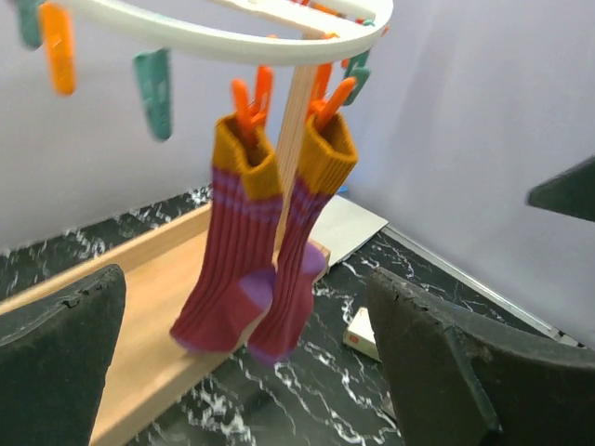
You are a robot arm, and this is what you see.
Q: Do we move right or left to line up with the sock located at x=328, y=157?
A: Right.
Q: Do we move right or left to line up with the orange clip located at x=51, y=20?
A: Left.
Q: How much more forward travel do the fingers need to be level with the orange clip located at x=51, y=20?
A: About 184 mm.
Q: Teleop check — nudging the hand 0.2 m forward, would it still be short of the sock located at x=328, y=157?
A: No.
